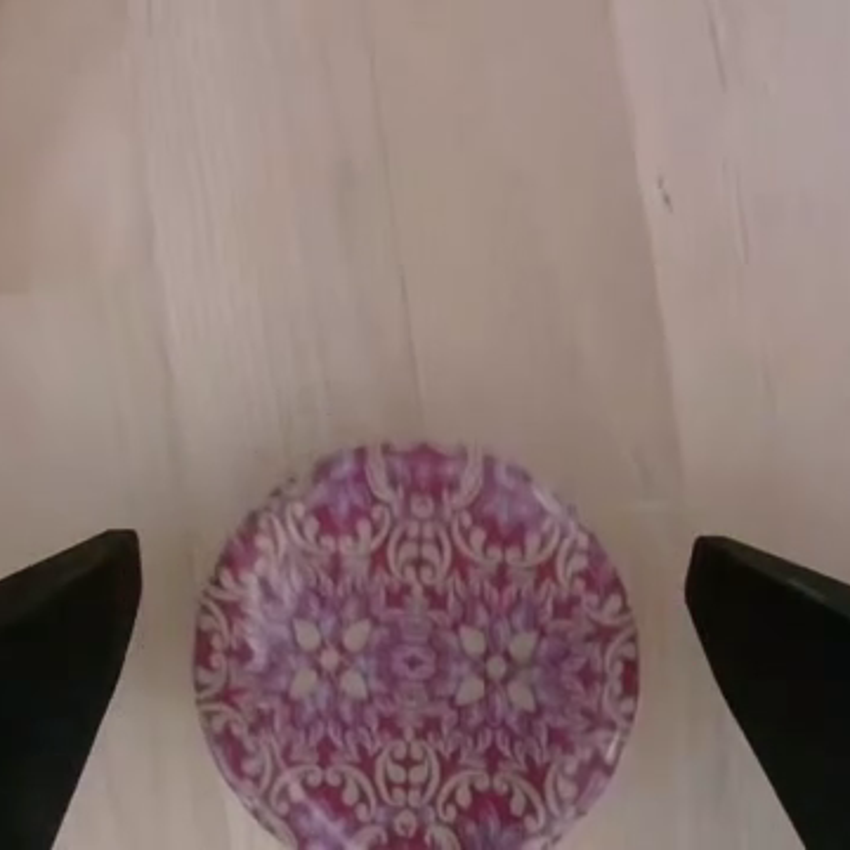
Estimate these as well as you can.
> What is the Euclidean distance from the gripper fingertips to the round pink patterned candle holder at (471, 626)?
1.2 cm.
